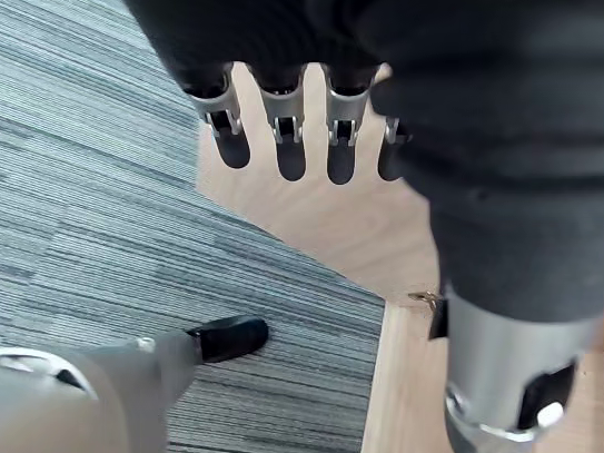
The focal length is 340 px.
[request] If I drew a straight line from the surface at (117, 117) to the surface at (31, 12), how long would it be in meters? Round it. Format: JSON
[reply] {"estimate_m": 0.23}
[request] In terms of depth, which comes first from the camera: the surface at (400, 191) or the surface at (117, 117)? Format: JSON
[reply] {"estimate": "surface at (400, 191)"}
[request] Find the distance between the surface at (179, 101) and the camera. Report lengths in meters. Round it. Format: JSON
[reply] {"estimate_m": 0.67}
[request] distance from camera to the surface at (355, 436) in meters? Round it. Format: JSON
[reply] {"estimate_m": 0.60}
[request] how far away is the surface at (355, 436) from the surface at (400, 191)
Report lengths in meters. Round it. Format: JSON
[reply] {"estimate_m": 0.51}
